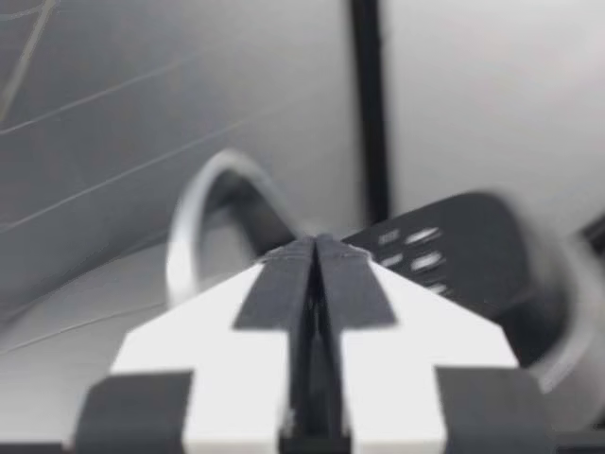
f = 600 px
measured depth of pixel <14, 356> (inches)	11.3
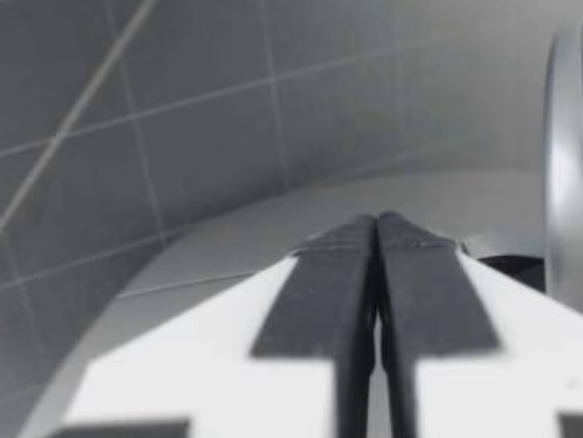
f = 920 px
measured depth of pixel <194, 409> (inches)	2.5
